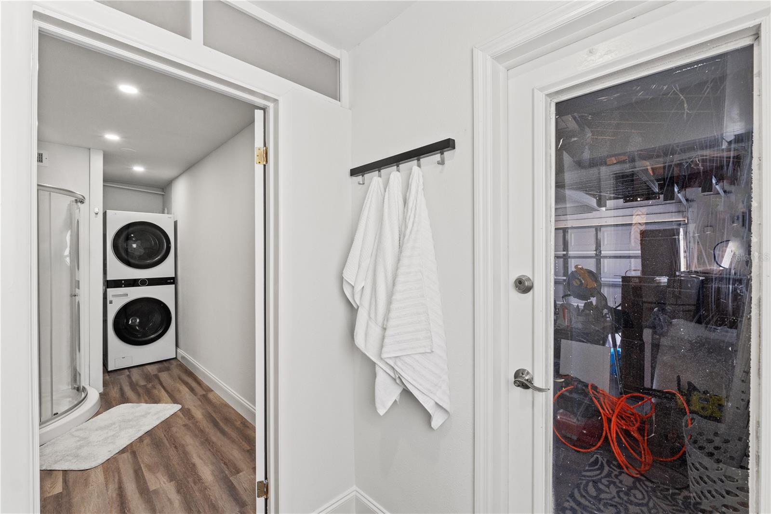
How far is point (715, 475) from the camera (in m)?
0.956
